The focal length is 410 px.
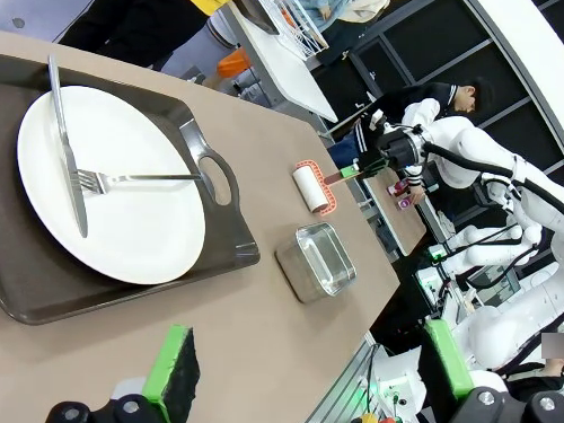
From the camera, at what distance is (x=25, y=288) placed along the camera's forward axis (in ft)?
0.965

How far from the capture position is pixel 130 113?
1.630ft

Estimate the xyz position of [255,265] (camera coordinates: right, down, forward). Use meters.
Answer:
(-0.040, 0.081, 0.613)

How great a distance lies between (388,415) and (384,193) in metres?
1.495

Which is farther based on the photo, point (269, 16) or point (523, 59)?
point (523, 59)

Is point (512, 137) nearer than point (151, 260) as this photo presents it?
No

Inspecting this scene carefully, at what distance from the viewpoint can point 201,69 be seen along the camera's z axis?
113.34 inches

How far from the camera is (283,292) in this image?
63.5cm

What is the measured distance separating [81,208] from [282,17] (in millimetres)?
1652

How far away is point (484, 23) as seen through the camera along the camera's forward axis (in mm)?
3565

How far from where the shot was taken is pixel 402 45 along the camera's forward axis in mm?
4089

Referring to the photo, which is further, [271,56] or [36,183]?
[271,56]

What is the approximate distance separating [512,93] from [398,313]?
2976mm

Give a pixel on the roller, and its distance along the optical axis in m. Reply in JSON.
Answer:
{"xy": [311, 184], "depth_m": 0.907}

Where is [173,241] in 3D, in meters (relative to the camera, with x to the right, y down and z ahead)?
(-0.125, 0.034, 0.458)

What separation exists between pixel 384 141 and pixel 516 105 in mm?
3617

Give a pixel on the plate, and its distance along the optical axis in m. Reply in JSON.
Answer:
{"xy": [114, 184], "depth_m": 0.435}

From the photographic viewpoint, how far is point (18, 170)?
13.37 inches

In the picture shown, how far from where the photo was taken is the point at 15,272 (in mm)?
293
